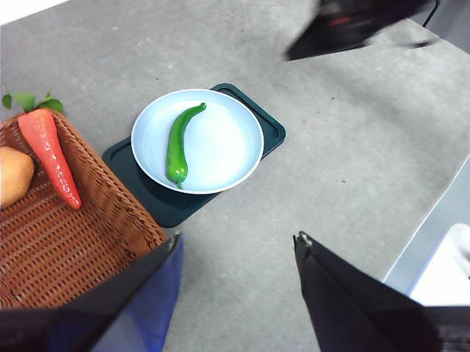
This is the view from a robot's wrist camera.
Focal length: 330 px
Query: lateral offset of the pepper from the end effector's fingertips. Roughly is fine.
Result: 10 cm to the left.
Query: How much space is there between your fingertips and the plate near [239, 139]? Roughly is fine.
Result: 44 cm.
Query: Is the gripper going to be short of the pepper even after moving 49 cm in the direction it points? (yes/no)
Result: No.
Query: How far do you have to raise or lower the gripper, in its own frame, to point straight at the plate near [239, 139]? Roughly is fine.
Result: 7 cm down.
